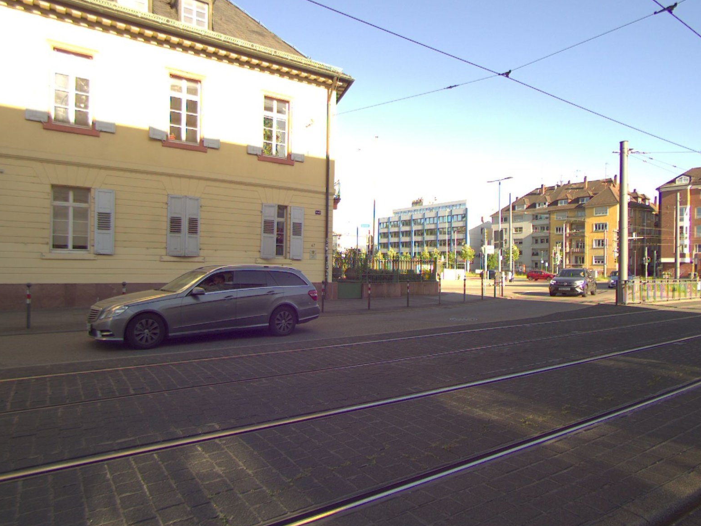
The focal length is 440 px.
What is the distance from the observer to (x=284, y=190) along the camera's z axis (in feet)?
57.4

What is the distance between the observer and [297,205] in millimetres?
17749

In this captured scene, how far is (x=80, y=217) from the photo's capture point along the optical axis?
46.0 feet

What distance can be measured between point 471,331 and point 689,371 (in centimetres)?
380

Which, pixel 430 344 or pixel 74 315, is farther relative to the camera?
pixel 74 315

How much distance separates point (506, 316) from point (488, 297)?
823 centimetres

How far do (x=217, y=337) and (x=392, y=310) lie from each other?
24.1 feet

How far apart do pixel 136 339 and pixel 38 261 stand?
275 inches

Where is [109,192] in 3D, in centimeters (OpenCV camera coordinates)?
(-777, -219, 1386)

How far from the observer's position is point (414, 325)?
11.1 m

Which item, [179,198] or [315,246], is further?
[315,246]

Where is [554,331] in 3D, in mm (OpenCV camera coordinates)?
(4518, 1451, 10194)

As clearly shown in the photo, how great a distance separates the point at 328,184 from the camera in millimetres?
18651

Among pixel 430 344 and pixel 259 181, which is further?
pixel 259 181

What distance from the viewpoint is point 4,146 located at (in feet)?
40.3

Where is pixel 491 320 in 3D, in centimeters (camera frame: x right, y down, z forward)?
(358, 142, 1163)

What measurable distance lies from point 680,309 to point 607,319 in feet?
18.3

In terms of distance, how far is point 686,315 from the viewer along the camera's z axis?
13446 millimetres

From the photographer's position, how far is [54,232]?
13.2m

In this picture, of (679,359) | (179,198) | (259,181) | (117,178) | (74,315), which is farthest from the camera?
(259,181)

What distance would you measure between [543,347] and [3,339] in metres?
10.1

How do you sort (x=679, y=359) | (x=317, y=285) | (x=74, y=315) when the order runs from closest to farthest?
(x=679, y=359) < (x=317, y=285) < (x=74, y=315)

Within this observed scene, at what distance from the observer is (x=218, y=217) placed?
15992 mm
